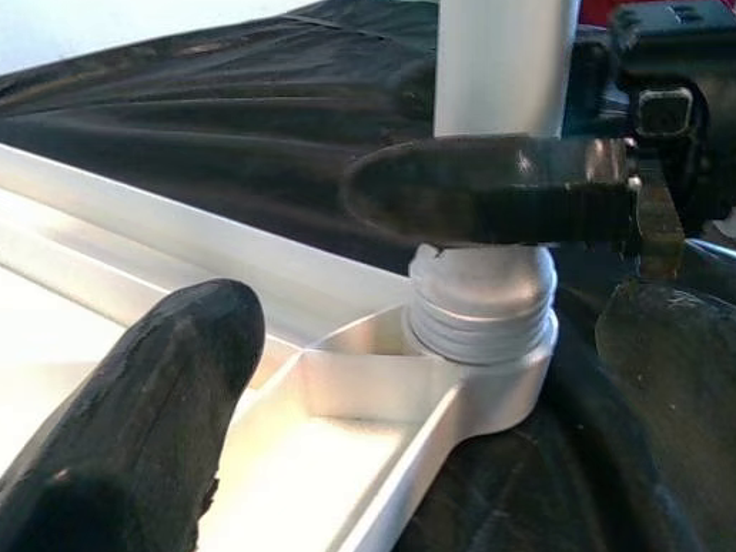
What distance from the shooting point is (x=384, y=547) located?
159 millimetres

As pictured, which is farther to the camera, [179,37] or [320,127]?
[179,37]

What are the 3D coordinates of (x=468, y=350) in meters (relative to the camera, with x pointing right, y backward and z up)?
(0.032, -0.187, -0.024)

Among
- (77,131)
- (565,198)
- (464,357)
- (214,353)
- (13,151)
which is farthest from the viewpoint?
(77,131)

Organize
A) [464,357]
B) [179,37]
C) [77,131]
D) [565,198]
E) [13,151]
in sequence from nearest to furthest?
1. [565,198]
2. [464,357]
3. [13,151]
4. [77,131]
5. [179,37]

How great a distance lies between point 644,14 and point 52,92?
0.491 m

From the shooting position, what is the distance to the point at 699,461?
7.6 centimetres

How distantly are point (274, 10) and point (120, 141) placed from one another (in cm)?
47.1

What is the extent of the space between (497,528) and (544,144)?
11.0 centimetres

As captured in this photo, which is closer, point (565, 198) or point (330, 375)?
point (565, 198)

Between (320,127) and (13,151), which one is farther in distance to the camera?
(320,127)

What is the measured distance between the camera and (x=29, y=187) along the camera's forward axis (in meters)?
0.325

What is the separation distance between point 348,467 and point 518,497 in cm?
5.3

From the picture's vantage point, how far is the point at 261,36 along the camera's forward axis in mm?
678

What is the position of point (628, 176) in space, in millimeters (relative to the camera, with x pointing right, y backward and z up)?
(63, -137, 24)

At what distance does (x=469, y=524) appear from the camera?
17.3 centimetres

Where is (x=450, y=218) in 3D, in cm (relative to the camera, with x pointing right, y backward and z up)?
(2.1, -14.9, 1.5)

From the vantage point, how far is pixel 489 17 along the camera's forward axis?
0.154m

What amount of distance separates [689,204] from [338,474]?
12.7 cm

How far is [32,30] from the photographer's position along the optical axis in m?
0.556

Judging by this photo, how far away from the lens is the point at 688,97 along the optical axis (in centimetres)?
14.0

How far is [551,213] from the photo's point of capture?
0.143 meters

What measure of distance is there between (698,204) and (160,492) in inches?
5.81
